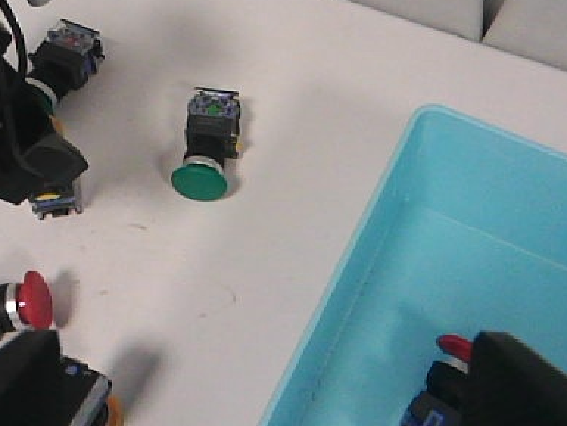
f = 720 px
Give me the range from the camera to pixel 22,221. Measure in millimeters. 500 millimetres
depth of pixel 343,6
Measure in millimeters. 602 millimetres
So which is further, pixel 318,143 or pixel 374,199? pixel 318,143
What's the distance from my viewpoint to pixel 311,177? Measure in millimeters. 525 millimetres
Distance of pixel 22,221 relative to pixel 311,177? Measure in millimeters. 205 millimetres
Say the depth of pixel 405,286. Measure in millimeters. 478 millimetres
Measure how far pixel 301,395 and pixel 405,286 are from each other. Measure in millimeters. 117 millimetres
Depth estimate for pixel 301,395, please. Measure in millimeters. 401 millimetres
